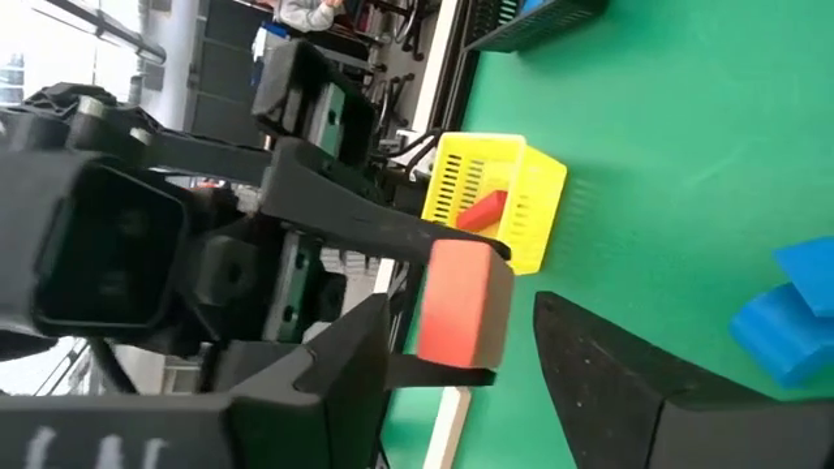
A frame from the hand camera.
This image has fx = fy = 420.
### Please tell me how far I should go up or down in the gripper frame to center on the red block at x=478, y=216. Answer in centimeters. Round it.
down 7 centimeters

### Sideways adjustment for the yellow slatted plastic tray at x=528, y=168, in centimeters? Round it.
right 7 centimeters

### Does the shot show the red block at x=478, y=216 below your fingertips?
no

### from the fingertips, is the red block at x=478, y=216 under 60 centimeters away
yes

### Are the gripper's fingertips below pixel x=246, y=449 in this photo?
no

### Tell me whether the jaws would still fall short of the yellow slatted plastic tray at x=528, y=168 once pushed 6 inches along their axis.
yes

